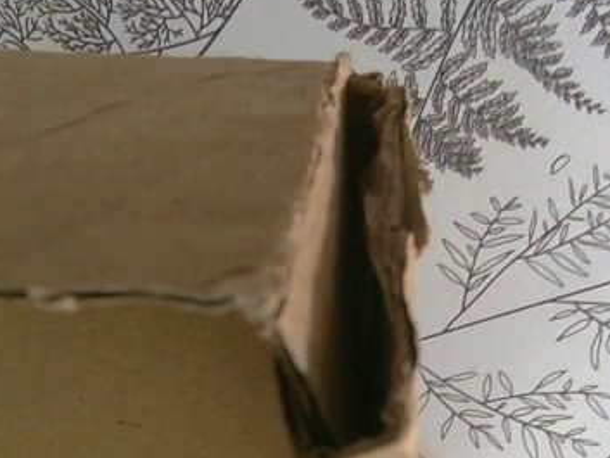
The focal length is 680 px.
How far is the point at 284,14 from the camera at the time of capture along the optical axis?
5.89 inches

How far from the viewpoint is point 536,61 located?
139 mm

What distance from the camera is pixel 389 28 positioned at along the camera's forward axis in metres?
0.145

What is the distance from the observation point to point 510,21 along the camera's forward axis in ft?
0.457

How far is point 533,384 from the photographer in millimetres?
150

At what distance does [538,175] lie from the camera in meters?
0.143

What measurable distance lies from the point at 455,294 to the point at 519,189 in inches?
1.08

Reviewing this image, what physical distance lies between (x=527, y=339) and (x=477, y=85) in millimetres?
57

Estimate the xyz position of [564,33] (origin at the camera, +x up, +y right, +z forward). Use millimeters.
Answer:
(40, 53, 137)

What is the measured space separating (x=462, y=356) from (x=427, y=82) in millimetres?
62

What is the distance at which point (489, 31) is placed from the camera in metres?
0.141

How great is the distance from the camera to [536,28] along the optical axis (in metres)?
0.138

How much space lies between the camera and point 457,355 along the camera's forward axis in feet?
0.502

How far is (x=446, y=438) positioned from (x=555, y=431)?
1.00 inches

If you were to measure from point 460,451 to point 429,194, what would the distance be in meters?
0.062

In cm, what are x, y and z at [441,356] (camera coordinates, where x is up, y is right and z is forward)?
(-3.0, 3.2, 15.4)

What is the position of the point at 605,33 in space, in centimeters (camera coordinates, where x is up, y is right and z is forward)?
(4.0, 6.1, 13.5)
